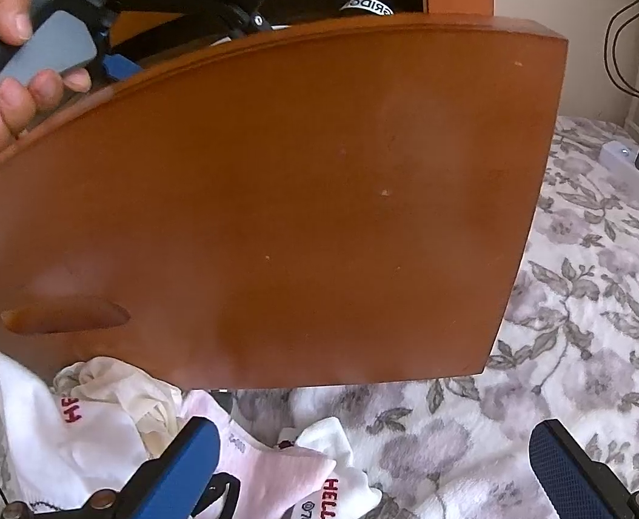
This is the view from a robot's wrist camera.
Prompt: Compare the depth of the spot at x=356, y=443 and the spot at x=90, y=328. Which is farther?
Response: the spot at x=356, y=443

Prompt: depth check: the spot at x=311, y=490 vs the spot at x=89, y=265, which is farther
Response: the spot at x=311, y=490

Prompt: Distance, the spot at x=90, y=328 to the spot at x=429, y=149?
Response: 0.149 metres

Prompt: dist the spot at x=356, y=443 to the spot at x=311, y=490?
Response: 0.060 metres

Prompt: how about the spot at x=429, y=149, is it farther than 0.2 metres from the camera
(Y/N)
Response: N

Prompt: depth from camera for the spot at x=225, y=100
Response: 0.072 metres

